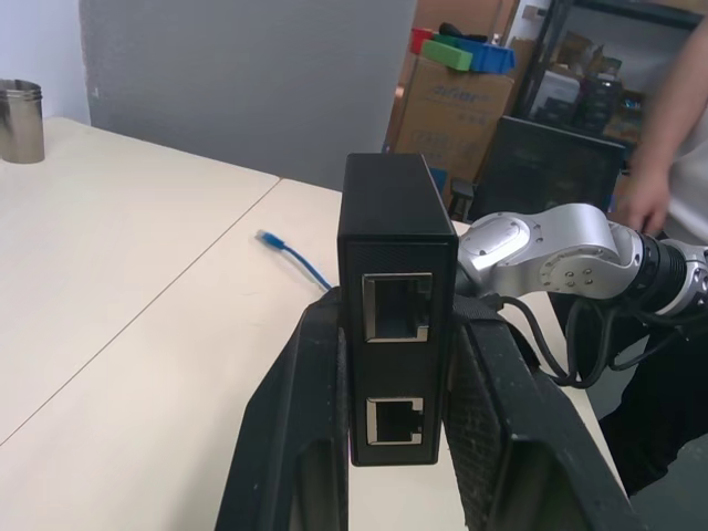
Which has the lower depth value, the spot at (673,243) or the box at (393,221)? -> box at (393,221)
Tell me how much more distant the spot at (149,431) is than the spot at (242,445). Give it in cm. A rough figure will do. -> 21
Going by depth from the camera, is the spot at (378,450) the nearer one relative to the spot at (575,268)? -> yes
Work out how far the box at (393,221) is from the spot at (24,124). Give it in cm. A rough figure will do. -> 63
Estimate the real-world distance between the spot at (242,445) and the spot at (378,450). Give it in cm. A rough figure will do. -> 4
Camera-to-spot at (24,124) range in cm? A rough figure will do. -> 53
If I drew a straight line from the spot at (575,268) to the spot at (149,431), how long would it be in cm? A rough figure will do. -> 31
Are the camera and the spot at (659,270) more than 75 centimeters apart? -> no
